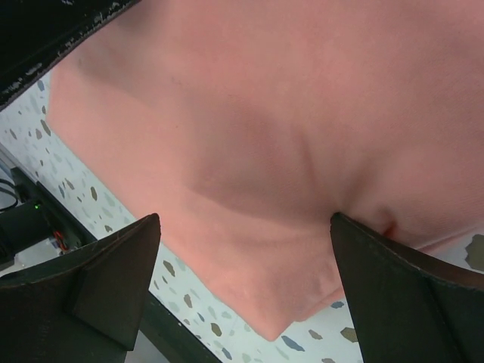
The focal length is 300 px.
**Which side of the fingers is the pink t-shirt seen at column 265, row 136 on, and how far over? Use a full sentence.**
The side-to-side move that centers the gripper on the pink t-shirt seen at column 265, row 136 is 1.0 cm to the right.

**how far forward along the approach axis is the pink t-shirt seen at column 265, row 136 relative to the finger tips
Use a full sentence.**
Measured along the approach axis, the fingertips are short of the pink t-shirt seen at column 265, row 136 by 3.0 cm.

